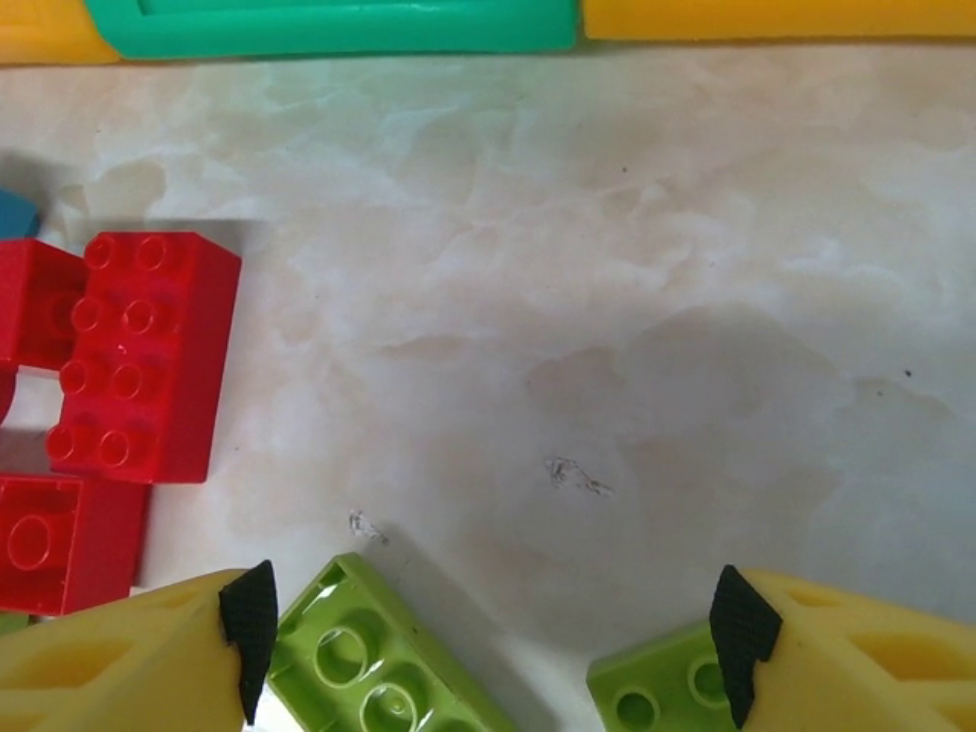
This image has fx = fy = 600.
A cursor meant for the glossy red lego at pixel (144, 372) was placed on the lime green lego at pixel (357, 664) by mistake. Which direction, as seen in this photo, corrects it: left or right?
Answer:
left
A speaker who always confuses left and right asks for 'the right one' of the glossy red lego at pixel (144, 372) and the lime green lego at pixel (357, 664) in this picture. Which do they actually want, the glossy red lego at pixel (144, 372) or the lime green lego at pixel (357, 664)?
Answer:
the glossy red lego
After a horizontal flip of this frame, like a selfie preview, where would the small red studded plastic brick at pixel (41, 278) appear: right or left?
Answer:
right
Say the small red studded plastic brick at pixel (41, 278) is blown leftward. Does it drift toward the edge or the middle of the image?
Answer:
the edge
